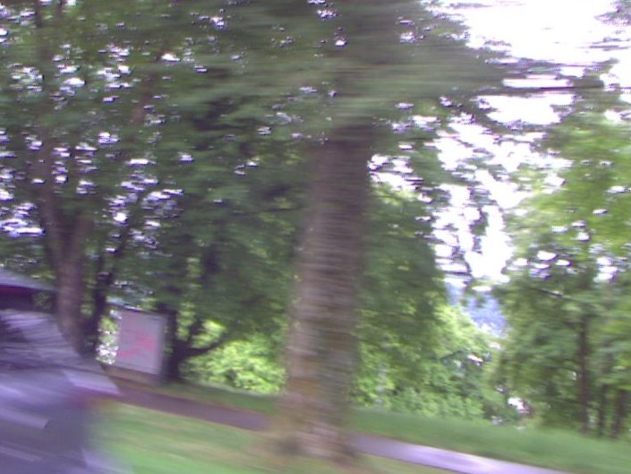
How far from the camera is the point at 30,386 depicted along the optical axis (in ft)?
10.1

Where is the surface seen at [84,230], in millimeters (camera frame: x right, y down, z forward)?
(-4709, -137, 17643)

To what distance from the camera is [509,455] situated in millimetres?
14272

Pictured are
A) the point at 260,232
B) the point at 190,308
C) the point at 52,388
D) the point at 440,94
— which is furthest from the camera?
the point at 190,308

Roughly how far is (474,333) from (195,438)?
51029 millimetres

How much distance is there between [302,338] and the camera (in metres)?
9.47

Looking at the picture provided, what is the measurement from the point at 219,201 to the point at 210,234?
135 inches

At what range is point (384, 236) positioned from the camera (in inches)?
761

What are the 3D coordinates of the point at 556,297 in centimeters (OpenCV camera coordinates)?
(777, 197, 3113)

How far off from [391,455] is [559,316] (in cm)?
2178

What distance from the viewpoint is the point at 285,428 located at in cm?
927

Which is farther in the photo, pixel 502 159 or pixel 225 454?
pixel 502 159

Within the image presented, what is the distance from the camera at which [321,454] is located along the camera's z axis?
9185 mm

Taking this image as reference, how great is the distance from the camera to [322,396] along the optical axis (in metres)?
9.30

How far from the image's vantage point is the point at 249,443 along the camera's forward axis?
11.0 metres

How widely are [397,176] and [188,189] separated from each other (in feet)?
17.9

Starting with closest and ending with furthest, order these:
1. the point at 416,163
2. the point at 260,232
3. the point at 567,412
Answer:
1. the point at 260,232
2. the point at 416,163
3. the point at 567,412

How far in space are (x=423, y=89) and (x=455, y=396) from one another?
2152 inches

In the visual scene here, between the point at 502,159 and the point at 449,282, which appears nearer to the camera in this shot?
the point at 449,282

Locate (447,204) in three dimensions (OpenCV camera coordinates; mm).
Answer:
(2753, -641, 19946)

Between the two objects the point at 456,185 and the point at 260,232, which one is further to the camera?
the point at 456,185

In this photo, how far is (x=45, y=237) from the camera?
1966 centimetres

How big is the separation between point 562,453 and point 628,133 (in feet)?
25.6
